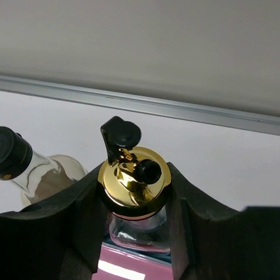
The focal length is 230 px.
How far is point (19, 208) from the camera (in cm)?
38.1
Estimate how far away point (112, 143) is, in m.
0.10
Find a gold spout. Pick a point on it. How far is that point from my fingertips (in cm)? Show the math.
Where the fingertips would meet: at (136, 167), depth ≈ 14.9 cm
Gold spout: at (129, 184), depth ≈ 11.1 cm
Forward = object depth - fingertip depth = 11.1 - 14.9 = -3.8 cm
Right of the fingertips ≈ -0.2 cm
Down from the fingertips ≈ 0.3 cm
Distance = sqrt(forward^2 + right^2 + down^2) = sqrt((-3.8)^2 + (-0.2)^2 + 0.3^2) = 3.8 cm
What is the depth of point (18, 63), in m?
0.51
